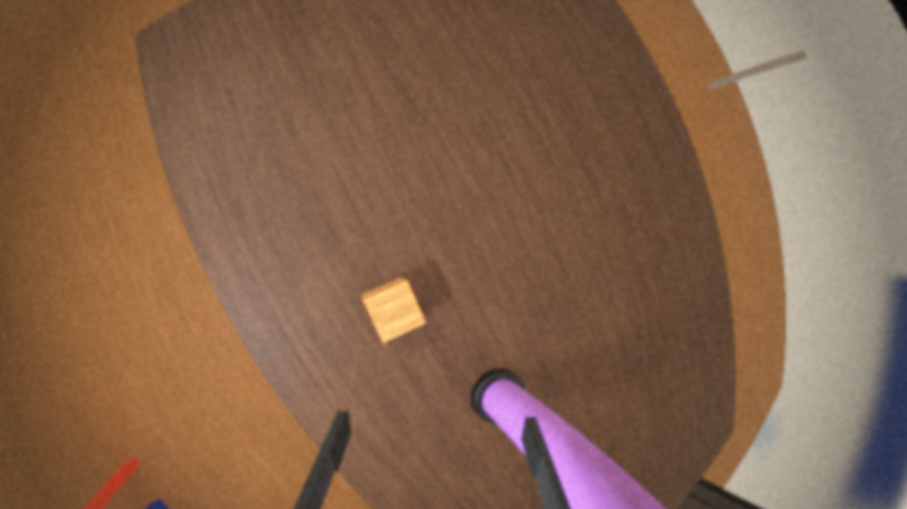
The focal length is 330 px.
Quick one: is the cube leftward of the tool tip? Reply YES or NO.
YES
Quick check: fingertips to the cube, along the approach axis, how far? A rough figure will do. Say it as you would aloud.
twenty-seven centimetres
lateral offset of pixel (508, 210) from the gripper fingers? A rough figure will do. Say it as you would aloud.
ten centimetres right
How far should the hand move laterally to line up with pixel (517, 355)? A rough figure will do. Say it as you would aloud.
twelve centimetres right
What is the distance between the camera and pixel (517, 355)? A rough figure will do. Say it as you would aloud.
fifty-two centimetres
